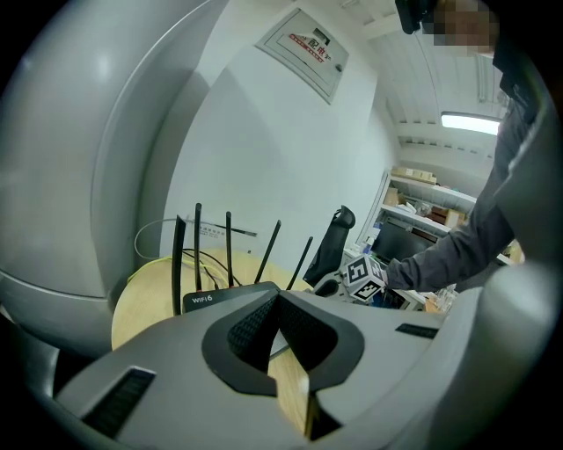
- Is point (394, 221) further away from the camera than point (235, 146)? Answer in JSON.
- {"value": true}
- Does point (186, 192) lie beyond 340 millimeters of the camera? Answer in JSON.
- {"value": true}
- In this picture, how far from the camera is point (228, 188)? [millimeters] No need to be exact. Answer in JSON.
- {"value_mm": 502}
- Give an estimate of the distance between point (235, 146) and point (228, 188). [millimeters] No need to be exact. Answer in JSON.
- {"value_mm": 169}
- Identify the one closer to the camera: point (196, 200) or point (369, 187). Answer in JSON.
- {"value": "point (196, 200)"}
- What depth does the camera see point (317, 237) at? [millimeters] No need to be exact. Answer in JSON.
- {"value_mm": 871}
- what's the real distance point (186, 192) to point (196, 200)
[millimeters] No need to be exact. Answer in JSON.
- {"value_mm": 47}
